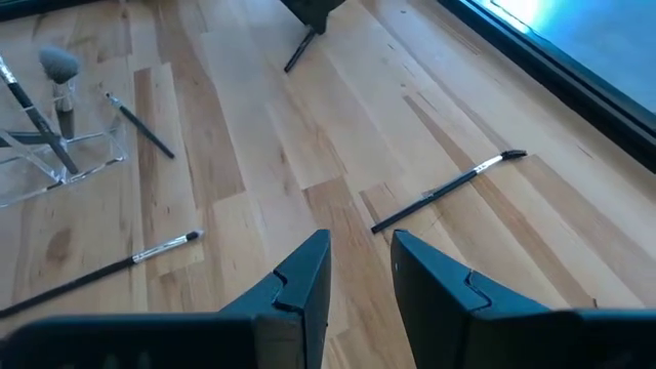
Of the surface at (286,80) and the surface at (164,230), the more remote from the camera is the surface at (286,80).
Of the surface at (427,255) and the surface at (60,111), the more remote from the camera is the surface at (60,111).
The depth of the surface at (48,242) is 0.266 m.
